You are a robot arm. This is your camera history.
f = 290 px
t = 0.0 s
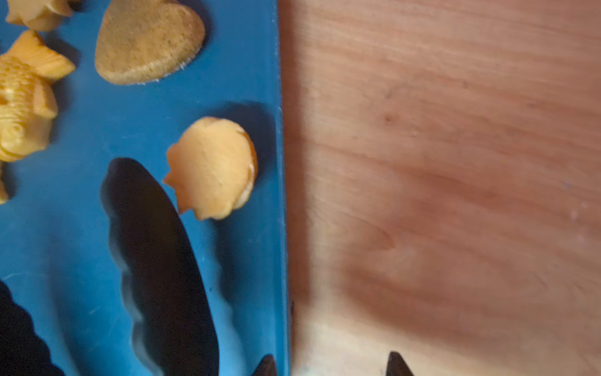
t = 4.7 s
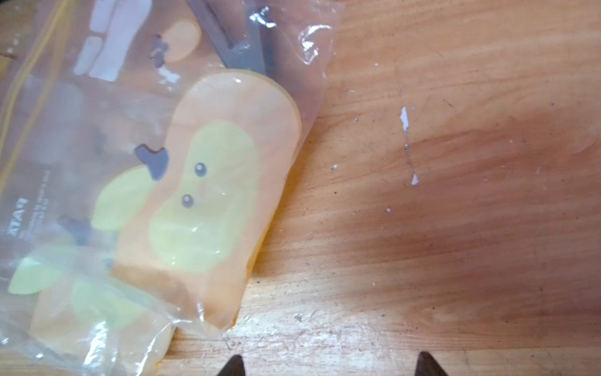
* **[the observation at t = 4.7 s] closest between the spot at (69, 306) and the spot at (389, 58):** The spot at (389, 58).
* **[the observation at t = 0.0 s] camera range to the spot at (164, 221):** 11.0 cm.
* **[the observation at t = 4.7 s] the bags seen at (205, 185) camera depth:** 16.8 cm.
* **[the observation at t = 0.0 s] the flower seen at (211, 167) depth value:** 12.8 cm.
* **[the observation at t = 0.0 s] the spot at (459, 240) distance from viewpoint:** 11.6 cm.
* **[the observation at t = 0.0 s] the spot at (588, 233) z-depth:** 10.3 cm.
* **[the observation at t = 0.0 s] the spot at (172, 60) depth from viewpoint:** 15.2 cm.
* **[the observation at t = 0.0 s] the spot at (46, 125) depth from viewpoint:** 17.2 cm.
